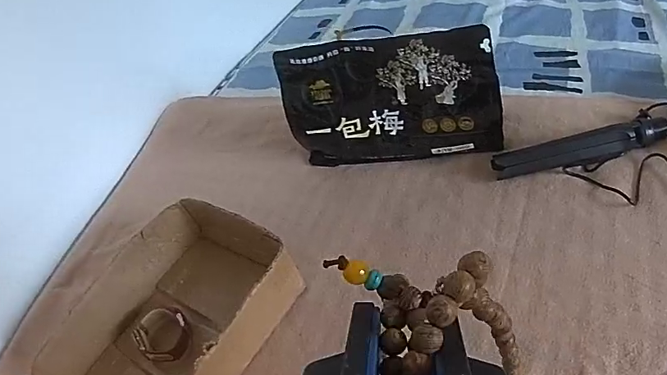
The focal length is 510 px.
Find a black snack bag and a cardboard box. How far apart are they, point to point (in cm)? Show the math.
Black snack bag: at (407, 95), depth ≈ 52.9 cm
Cardboard box: at (202, 262), depth ≈ 51.0 cm
Gap in the image plane ≈ 28.2 cm
Depth gap = 52.9 - 51.0 = 1.9 cm
Distance = √(gap in the image plane² + depth gap²) = √(28.2² + 1.9²) = 28.3 cm
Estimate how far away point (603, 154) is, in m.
0.511
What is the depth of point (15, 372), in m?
0.440
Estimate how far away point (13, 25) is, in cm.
47.2
